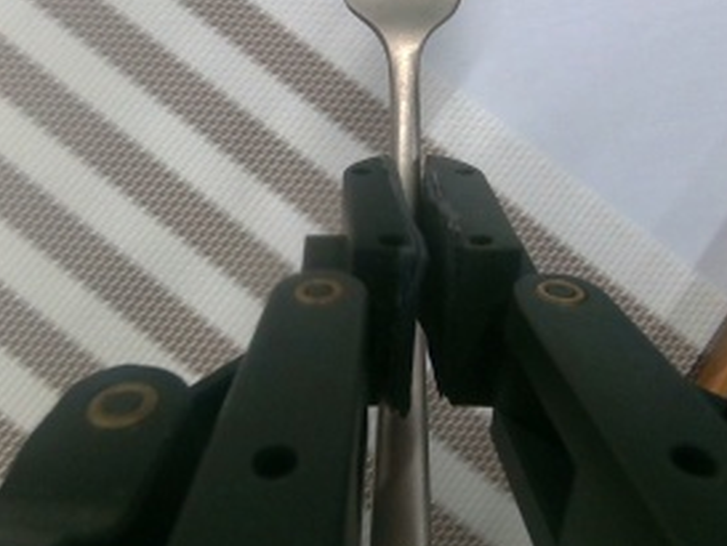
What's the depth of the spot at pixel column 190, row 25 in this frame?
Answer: It's roughly 14.2 cm from the lens.
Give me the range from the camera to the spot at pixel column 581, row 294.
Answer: It's roughly 7.7 cm from the lens.
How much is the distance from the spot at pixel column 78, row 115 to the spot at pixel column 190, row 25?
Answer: Close to 3.5 cm.
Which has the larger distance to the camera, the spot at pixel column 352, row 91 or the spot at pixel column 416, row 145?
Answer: The spot at pixel column 352, row 91 lies farther out.
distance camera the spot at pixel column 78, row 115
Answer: Roughly 13.9 cm.
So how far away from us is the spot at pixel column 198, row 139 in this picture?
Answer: Roughly 14.0 cm from the viewpoint.
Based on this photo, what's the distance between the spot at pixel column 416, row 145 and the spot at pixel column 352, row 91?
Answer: Somewhere around 4.1 cm.
